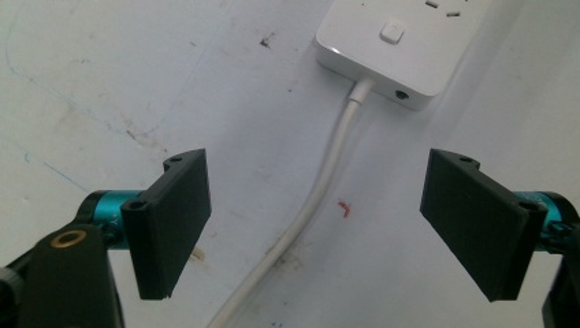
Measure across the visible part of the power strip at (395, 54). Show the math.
Physical span ≈ 8.8 cm
Opposite edges: (318, 54), (461, 54)
Span in pixels = 461 - 318 = 143 px
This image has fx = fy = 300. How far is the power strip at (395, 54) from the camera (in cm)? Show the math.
Distance = focal length * physical span / span in pixels = 300 * 8.8 / 143 = 18.5 cm
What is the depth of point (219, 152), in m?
0.22
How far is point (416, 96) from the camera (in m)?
0.18
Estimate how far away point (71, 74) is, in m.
0.25
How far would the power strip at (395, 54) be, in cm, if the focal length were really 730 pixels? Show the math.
Distance = focal length * physical span / span in pixels = 730 * 8.8 / 143 = 44.9 cm
